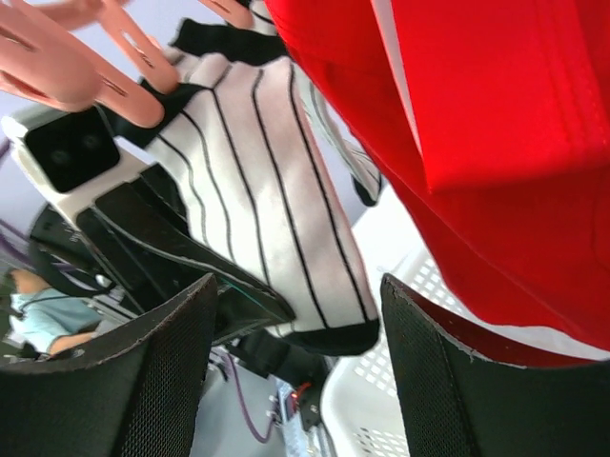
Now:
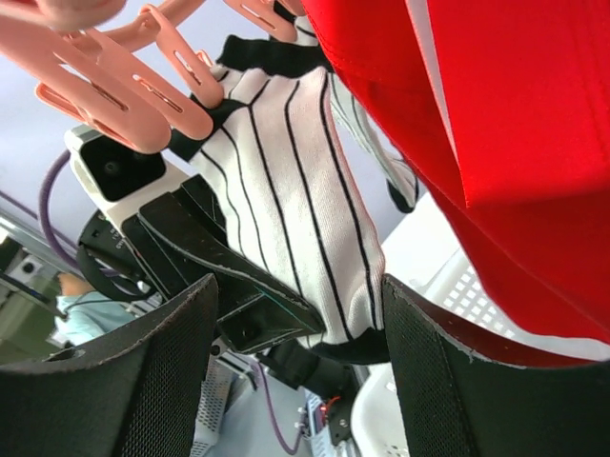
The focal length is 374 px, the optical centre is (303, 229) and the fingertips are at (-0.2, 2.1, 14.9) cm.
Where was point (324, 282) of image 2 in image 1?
[296, 271]
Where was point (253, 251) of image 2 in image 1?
[218, 242]
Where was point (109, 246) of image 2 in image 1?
[62, 239]
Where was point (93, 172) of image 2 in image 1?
[41, 162]
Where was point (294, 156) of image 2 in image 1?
[266, 145]
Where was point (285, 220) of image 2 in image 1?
[257, 210]
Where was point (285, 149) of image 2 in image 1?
[255, 138]
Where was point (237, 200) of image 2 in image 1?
[203, 189]
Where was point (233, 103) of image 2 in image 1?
[192, 87]
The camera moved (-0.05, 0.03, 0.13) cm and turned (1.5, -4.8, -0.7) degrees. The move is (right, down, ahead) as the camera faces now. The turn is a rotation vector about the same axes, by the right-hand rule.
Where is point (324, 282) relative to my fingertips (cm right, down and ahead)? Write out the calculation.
Match in image 1: (296, 271)
Lens distortion: small
Without the rotation = (296, 271) rotated by (-1.5, 4.8, 0.7) degrees = (327, 281)
Disparity in x = 327 - 324 = 3 px, too small to triangulate
Depth ≈ 14.7 cm
Right of the camera = (x - centre x) × depth / focal length = (324 - 303) × 14.7 / 374 = 0.8 cm
Down from the camera = (y - centre y) × depth / focal length = (282 - 229) × 14.7 / 374 = 2.1 cm
From the fingertips = (right, down, depth) - fingertips = (0.8, 2.1, 14.7) - (-0.2, 2.1, 14.9) = (1.0, 0.0, -0.2) cm
Would the fingertips close on that exact spot? yes
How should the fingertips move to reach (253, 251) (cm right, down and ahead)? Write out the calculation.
Match in image 1: (218, 242)
Lens distortion: small
Without the rotation = (218, 242) rotated by (-1.5, 4.8, 0.7) degrees = (250, 251)
Disparity in x = 250 - 253 = -3 px, too small to triangulate
Depth ≈ 17.2 cm
Right of the camera = (x - centre x) × depth / focal length = (253 - 303) × 17.2 / 374 = -2.3 cm
Down from the camera = (y - centre y) × depth / focal length = (251 - 229) × 17.2 / 374 = 1.0 cm
From the fingertips = (right, down, depth) - fingertips = (-2.3, 1.0, 17.2) - (-0.2, 2.1, 14.9) = (-2.1, -1.1, 2.3) cm
Would the fingertips close on that exact spot? no
